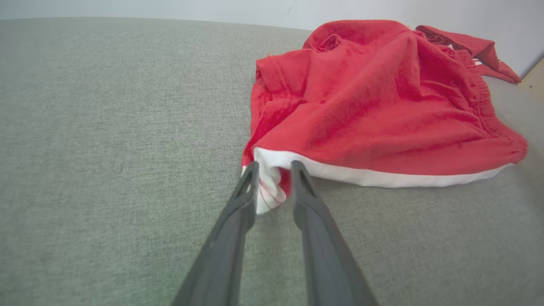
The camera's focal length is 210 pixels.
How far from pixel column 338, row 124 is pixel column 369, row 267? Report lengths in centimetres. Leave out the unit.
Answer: 10.1
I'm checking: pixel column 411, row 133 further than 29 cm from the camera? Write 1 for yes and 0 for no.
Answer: 0
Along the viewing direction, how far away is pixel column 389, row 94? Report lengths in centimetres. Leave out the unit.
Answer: 20.1
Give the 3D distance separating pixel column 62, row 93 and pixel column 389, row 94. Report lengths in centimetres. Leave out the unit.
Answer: 29.2
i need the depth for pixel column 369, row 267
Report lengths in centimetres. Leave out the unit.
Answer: 12.9
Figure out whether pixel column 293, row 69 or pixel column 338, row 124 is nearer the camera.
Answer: pixel column 338, row 124
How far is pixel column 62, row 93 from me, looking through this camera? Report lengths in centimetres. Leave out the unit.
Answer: 16.2
